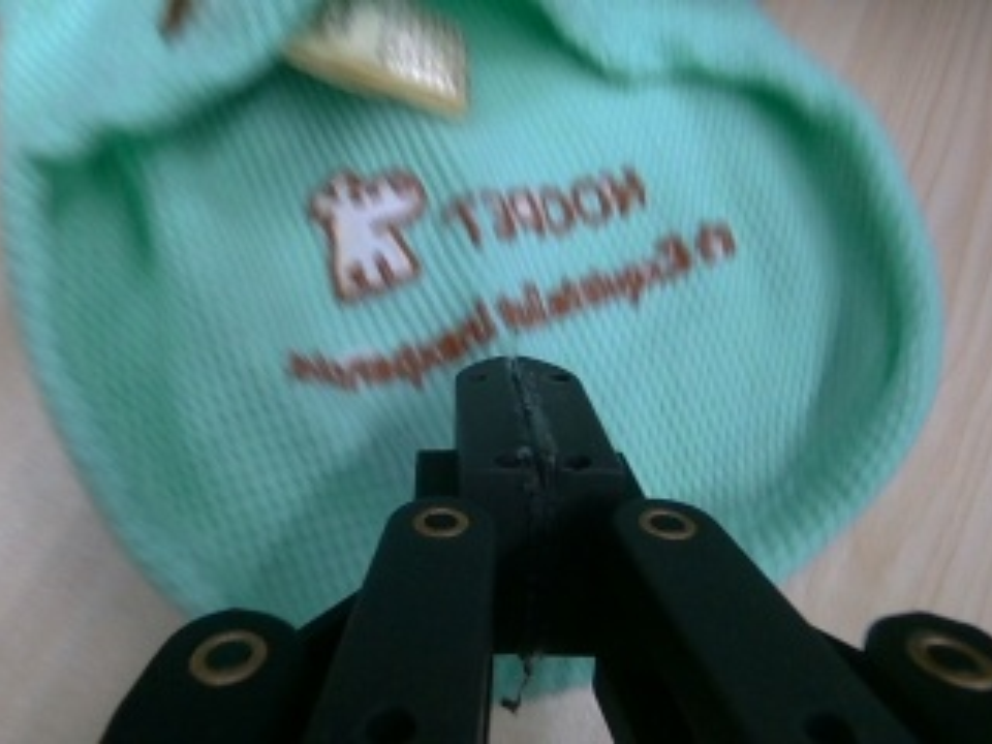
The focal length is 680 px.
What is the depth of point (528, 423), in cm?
8.5
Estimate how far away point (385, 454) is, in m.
0.115
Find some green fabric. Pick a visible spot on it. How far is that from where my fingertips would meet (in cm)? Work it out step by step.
Where the fingertips would meet: at (510, 417), depth ≈ 11.4 cm
Green fabric: at (655, 125), depth ≈ 14.3 cm
Ahead = object depth - fingertip depth = 14.3 - 11.4 = 2.9 cm
Right of the fingertips ≈ 3.4 cm
Down from the fingertips ≈ -6.0 cm
Straight-line distance = sqrt(ahead^2 + right^2 + down^2) = sqrt(2.9^2 + 3.4^2 + (-6.0)^2) = 7.5 cm
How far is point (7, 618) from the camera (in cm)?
10.0
